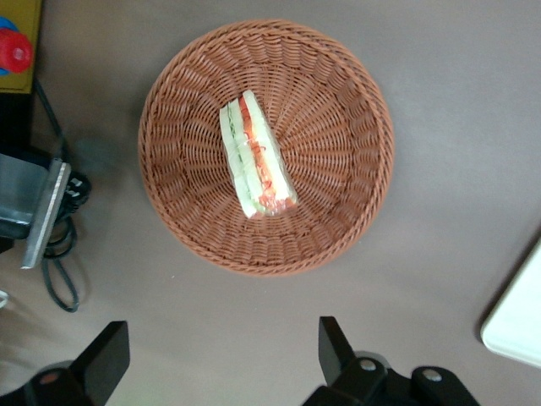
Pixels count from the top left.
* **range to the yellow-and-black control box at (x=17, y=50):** 34.5 cm
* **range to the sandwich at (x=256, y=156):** 33.0 cm
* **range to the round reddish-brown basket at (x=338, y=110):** 39.4 cm
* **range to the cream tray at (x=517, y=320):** 47.6 cm
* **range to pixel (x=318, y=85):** 38.5 cm
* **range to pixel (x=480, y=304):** 47.7 cm
